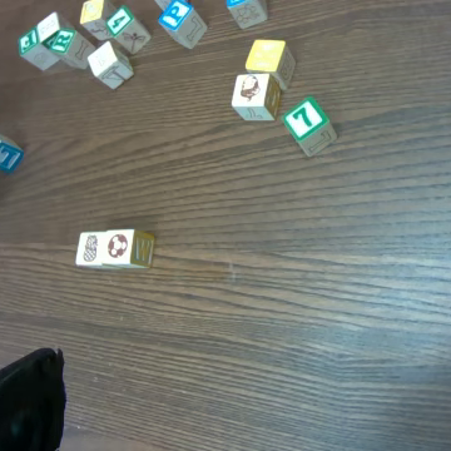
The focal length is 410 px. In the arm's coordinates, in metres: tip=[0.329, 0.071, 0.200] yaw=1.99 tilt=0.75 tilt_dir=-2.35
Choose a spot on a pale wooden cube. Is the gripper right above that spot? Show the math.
Pale wooden cube: at (182, 23)
Going straight down, the gripper lands at: (377, 345)
Error right in the image ≈ -0.165 m
Error up in the image ≈ 0.297 m
Image right, in the arm's axes = (cos(yaw), sin(yaw)) = (cos(1.99), sin(1.99)) = (-0.407, 0.913)
Image up, in the arm's axes = (-sin(yaw), cos(yaw)) = (-0.913, -0.407)
Move = error right × image right + error up × image up = -0.165 × (-0.407, 0.913) + 0.297 × (-0.913, -0.407) = (-0.204, -0.272) m
New position = tip + move = (0.329, 0.071) + (-0.204, -0.272) = (0.125, -0.201) m
Distance to move = √((-0.204)² + (-0.272)²) = 0.340 m
Lined up (within 0.02 m)? 0.340 ≥ 0.02, so no
